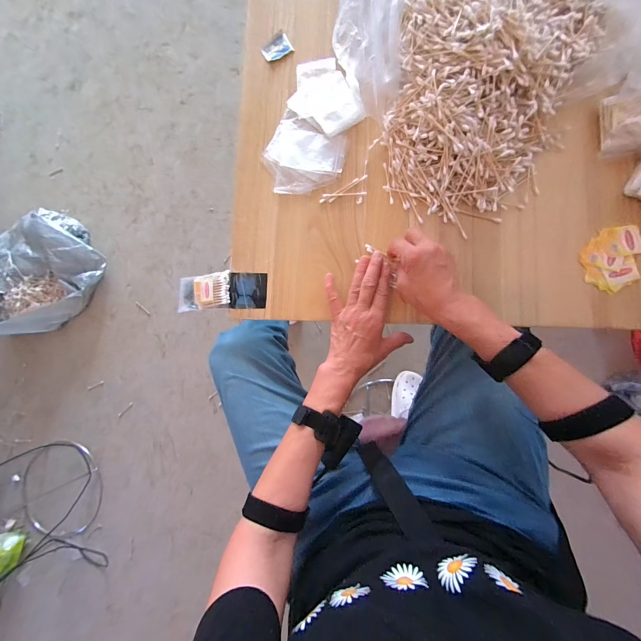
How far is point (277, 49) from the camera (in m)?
0.496
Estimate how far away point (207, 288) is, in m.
0.494
